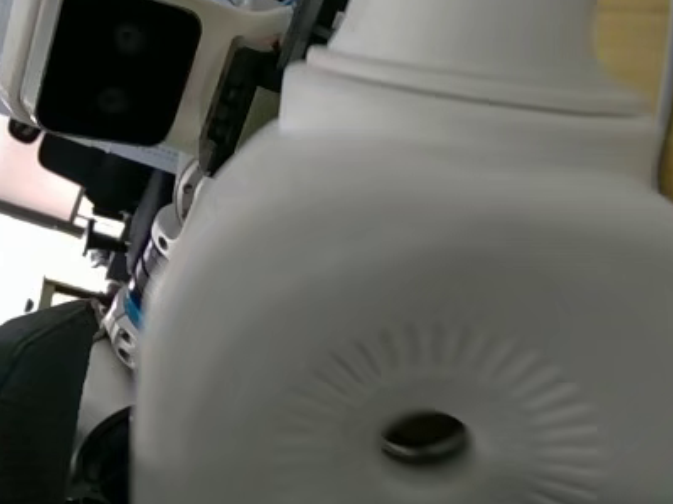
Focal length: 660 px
the spot at pixel (353, 329) depth from viewpoint ... 6.2 cm
distant one of the spot at pixel (329, 395), the spot at pixel (37, 53) ... the spot at pixel (37, 53)
the spot at pixel (277, 329) distance from lens ... 6.1 cm
depth of the spot at pixel (535, 398) ... 6.5 cm
lens-to-spot at pixel (429, 432) distance ... 7.1 cm
